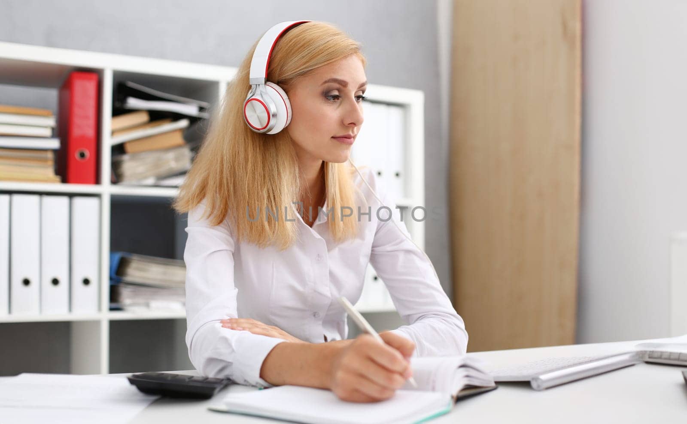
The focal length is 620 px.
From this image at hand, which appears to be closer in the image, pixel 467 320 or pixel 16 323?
pixel 16 323

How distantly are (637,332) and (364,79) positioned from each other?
1.39 metres

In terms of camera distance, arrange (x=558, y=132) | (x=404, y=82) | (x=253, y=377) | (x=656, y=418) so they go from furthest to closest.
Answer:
(x=404, y=82)
(x=558, y=132)
(x=253, y=377)
(x=656, y=418)

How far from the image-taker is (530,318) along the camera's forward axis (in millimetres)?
2350

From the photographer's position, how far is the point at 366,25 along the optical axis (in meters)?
2.67

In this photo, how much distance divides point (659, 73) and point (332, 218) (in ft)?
4.36

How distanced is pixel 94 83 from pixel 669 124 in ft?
5.72

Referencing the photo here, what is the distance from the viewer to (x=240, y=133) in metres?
1.27

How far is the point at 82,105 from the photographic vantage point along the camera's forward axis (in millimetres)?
1742

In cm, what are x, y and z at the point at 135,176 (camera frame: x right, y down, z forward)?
(-61, -10, 183)

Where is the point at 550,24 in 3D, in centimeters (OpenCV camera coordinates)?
(77, -69, 230)

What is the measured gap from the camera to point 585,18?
2.28m

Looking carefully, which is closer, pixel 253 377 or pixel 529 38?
pixel 253 377

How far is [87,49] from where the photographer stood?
2.14 meters

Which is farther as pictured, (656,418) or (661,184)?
(661,184)

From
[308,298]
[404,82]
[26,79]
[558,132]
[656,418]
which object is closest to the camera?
[656,418]

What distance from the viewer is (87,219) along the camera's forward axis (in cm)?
173

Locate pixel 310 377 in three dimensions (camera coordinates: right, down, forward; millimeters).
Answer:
(-40, 199, 751)

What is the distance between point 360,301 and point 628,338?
90 centimetres

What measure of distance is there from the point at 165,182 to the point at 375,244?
0.77 m

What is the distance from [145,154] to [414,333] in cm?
110

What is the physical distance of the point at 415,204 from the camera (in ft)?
7.17

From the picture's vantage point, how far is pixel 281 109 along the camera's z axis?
3.86ft
